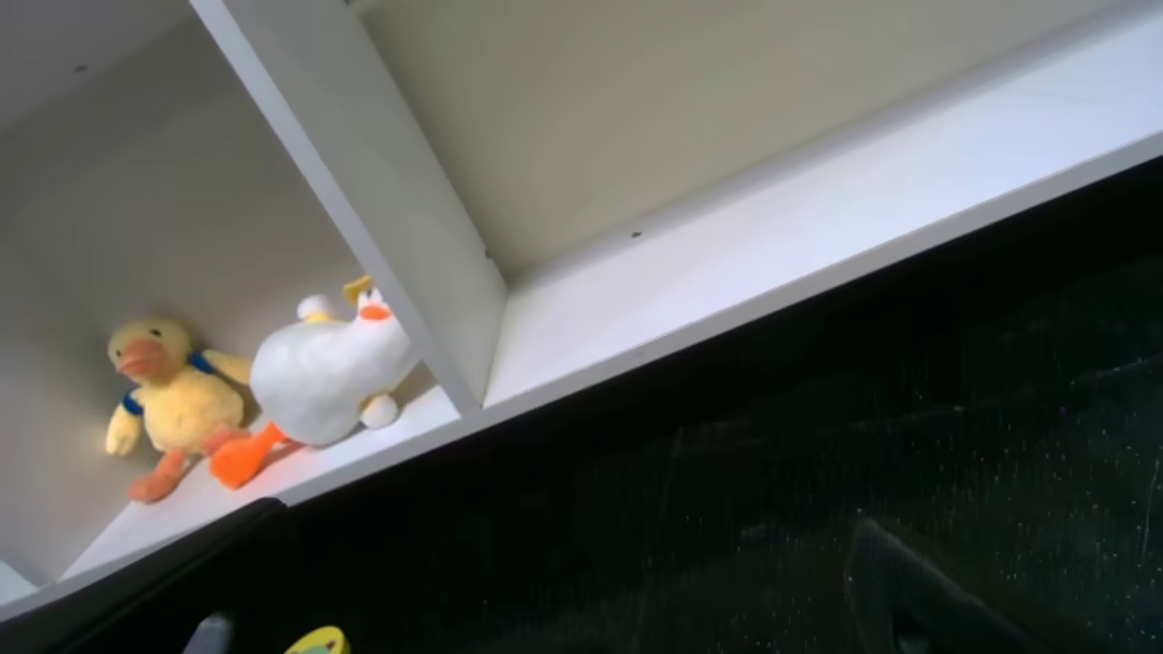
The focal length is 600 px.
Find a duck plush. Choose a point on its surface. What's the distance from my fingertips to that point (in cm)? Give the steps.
Where the fingertips would meet: at (579, 515), depth ≈ 9.9 cm
Duck plush: at (184, 402), depth ≈ 45.4 cm
Forward = object depth - fingertip depth = 45.4 - 9.9 = 35.5 cm
Right of the fingertips ≈ -30.2 cm
Down from the fingertips ≈ 2.3 cm
Total distance = √(forward² + right² + down²) = √(35.5² + (-30.2)² + 2.3²) = 46.7 cm
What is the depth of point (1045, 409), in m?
0.282
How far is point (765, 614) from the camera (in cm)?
26.3
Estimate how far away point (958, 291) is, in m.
0.369
